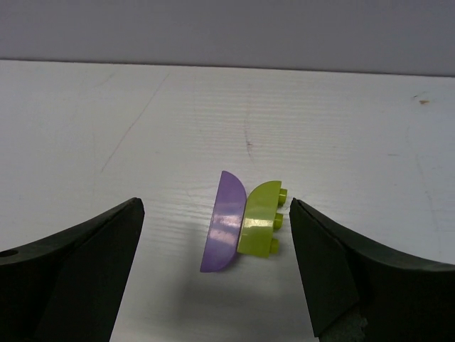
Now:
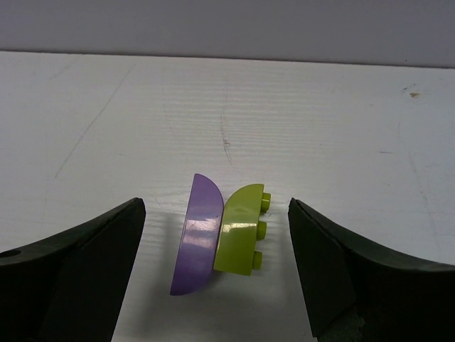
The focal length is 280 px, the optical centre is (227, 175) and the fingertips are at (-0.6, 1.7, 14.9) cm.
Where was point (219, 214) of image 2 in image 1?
[242, 206]
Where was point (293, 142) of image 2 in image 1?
[309, 144]
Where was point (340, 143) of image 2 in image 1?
[352, 146]
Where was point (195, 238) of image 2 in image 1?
[222, 225]
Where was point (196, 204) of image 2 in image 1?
[223, 196]
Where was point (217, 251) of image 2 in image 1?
[240, 237]
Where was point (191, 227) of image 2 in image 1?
[218, 216]
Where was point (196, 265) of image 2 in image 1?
[222, 248]
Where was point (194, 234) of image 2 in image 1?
[220, 222]
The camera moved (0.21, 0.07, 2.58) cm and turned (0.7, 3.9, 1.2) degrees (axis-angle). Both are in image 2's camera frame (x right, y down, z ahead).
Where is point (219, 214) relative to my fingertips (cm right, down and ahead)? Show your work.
Match in image 1: (242, 206)
Lens distortion: small
Corrected for the turn = (242, 206) rotated by (-0.7, -3.9, -1.2) degrees = (224, 209)
Disparity in x = 224 - 219 = 5 px, too small to triangulate
Estimated depth ≈ 14.6 cm
Right of the camera = (x - centre x) * depth / focal length = (219 - 227) * 14.6 / 280 = -0.4 cm
Down from the camera = (y - centre y) * depth / focal length = (214 - 175) * 14.6 / 280 = 2.0 cm
Offset = (right, down, depth) - fingertips = (-0.4, 2.0, 14.6) - (-0.6, 1.7, 14.9) = (0.2, 0.3, -0.3) cm
Would the fingertips close on that exact spot? yes
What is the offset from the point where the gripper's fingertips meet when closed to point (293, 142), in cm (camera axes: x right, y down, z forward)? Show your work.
Match in image 1: (309, 144)
Lens distortion: small
Corrected for the turn = (309, 144) rotated by (-0.7, -3.9, -1.2) degrees = (288, 146)
Disparity in x = 288 - 293 = -5 px, too small to triangulate
Estimated depth ≈ 18.7 cm
Right of the camera = (x - centre x) * depth / focal length = (293 - 227) * 18.7 / 280 = 4.4 cm
Down from the camera = (y - centre y) * depth / focal length = (142 - 175) * 18.7 / 280 = -2.2 cm
Offset = (right, down, depth) - fingertips = (4.4, -2.2, 18.7) - (-0.6, 1.7, 14.9) = (5.0, -3.9, 3.8) cm
Would the fingertips close on that exact spot? no
